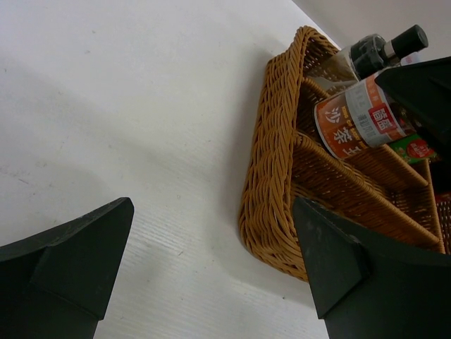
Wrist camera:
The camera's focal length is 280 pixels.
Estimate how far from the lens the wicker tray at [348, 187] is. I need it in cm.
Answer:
Approximately 28.4 cm.
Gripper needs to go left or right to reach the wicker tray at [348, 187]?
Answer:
Right.
